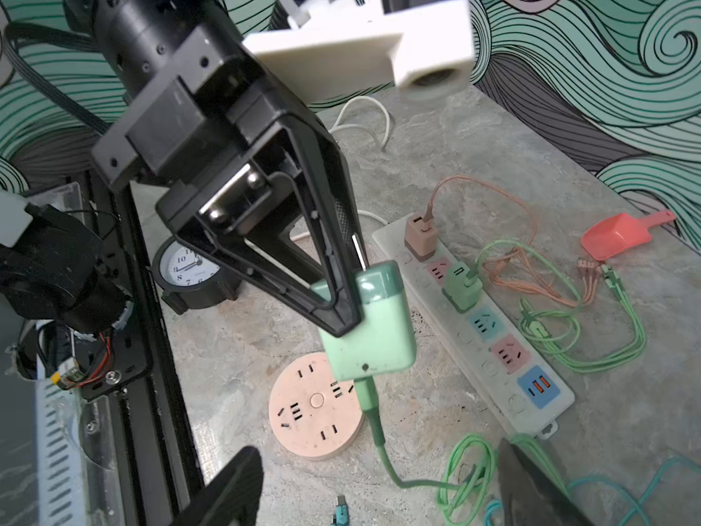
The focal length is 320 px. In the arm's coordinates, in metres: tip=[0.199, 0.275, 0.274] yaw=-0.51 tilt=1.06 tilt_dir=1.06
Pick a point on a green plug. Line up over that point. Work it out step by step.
Green plug: pixel (463, 285)
Spot straight below the gripper: (373, 497)
Gap right in the image ≈ 0.100 m
Gap up in the image ≈ 0.184 m
Image right, in the arm's axes = (cos(yaw), sin(yaw)) = (cos(-0.51), sin(-0.51)) = (0.873, -0.488)
Image up, in the arm's axes = (-sin(yaw), cos(yaw)) = (0.488, 0.873)
Move = gap right × image right + gap up × image up = 0.100 × (0.873, -0.488) + 0.184 × (0.488, 0.873) = (0.177, 0.112) m
Goal = tip + move = (0.199, 0.275) + (0.177, 0.112) = (0.376, 0.387) m
Distance to move = √(0.177² + 0.112²) = 0.209 m
Lined up before moving (within 0.02 m)? 0.209 ≥ 0.02, so no
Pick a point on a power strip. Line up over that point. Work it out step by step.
Power strip: pixel (526, 395)
Spot straight below the gripper: (373, 497)
Gap right in the image ≈ 0.163 m
Gap up in the image ≈ 0.084 m
Image right, in the arm's axes = (cos(yaw), sin(yaw)) = (cos(-0.51), sin(-0.51)) = (0.873, -0.488)
Image up, in the arm's axes = (-sin(yaw), cos(yaw)) = (0.488, 0.873)
Move = gap right × image right + gap up × image up = 0.163 × (0.873, -0.488) + 0.084 × (0.488, 0.873) = (0.183, -0.006) m
Goal = tip + move = (0.199, 0.275) + (0.183, -0.006) = (0.382, 0.269) m
Distance to move = √(0.183² + (-0.006)²) = 0.183 m
Lined up before moving (within 0.02 m)? 0.183 ≥ 0.02, so no
